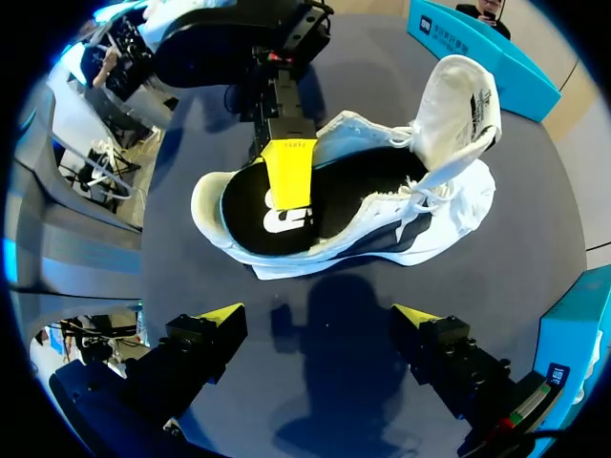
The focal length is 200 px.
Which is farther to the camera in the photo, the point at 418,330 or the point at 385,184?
the point at 385,184

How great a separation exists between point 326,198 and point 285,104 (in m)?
0.07

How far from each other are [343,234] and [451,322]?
0.07 m

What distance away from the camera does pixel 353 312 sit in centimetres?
19.3

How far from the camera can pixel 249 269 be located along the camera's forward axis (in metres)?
0.21

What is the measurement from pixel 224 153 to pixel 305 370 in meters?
0.31

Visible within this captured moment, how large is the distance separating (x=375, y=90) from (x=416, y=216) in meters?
0.25

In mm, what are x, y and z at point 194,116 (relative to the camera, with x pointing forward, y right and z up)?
(294, -249, 236)

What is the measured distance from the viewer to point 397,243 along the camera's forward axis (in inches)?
5.85

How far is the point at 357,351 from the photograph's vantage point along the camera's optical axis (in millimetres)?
183

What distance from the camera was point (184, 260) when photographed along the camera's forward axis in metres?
0.23

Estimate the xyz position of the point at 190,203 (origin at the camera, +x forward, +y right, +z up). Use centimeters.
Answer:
(24.6, -18.5, 4.5)

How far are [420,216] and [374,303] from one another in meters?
0.10

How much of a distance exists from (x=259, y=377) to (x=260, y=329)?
0.07 m

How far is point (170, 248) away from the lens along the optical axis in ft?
0.77

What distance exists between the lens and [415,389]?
0.16 m

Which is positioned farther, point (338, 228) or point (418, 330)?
point (338, 228)

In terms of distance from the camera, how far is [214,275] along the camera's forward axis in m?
0.22

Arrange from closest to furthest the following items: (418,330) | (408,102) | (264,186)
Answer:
(418,330)
(264,186)
(408,102)

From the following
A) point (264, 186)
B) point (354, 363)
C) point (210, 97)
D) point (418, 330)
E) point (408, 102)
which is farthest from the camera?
point (210, 97)

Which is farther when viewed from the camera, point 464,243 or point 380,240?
point 464,243

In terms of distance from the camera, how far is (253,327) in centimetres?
20.1

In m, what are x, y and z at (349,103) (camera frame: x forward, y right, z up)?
(0.251, 0.047, 0.196)
